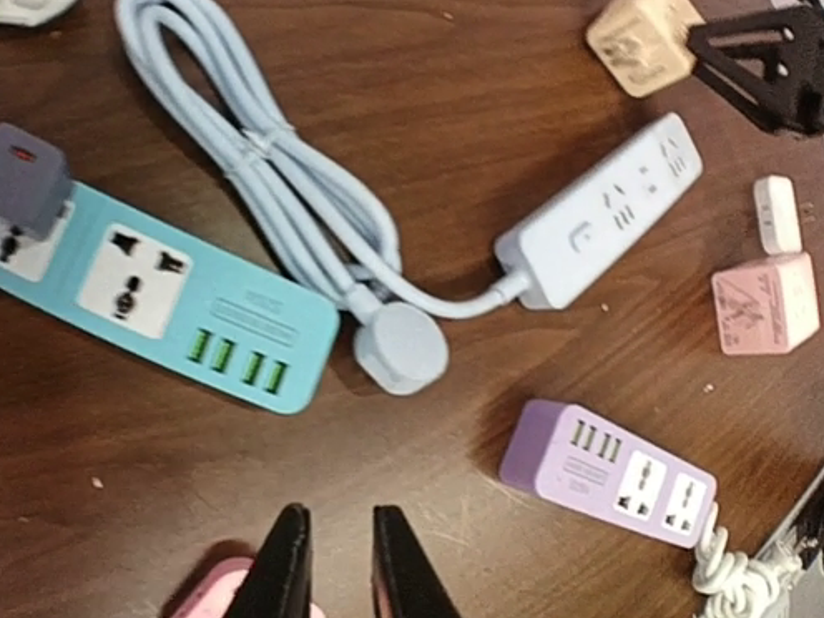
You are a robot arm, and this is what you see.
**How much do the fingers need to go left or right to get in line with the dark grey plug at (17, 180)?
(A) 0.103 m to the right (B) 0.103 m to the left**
(B)

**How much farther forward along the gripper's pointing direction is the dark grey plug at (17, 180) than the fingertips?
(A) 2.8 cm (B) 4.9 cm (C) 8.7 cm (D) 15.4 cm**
(C)

